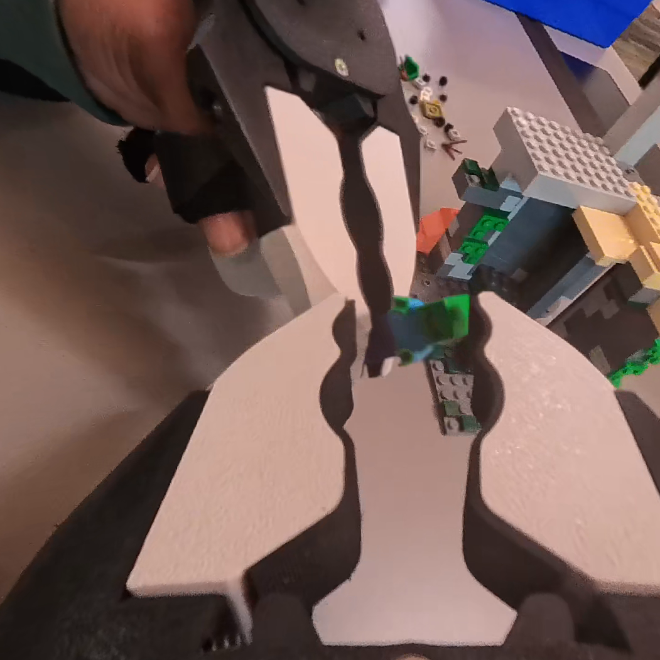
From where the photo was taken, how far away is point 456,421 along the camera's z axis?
9.33 inches

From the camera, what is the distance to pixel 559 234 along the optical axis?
26.8 cm

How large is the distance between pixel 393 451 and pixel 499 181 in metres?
0.138

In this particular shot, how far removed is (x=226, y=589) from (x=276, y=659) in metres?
0.014

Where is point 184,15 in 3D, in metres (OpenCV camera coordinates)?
(-0.044, -0.102, 0.176)

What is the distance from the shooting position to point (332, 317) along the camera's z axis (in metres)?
0.116

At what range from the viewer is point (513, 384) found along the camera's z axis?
9.0 centimetres

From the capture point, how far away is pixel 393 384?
0.244 metres

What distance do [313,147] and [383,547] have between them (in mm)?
150

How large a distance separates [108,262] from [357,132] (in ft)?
0.398

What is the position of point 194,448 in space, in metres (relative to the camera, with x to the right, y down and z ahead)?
(-0.020, 0.019, 0.086)

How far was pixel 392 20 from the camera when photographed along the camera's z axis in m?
0.471

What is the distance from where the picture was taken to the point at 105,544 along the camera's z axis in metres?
0.073

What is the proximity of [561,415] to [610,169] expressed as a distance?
0.682 ft

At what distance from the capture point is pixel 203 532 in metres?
0.072

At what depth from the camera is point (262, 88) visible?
5.91 inches

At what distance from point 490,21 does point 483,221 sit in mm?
453

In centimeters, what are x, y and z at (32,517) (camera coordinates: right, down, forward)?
(-9.0, 5.9, 17.6)
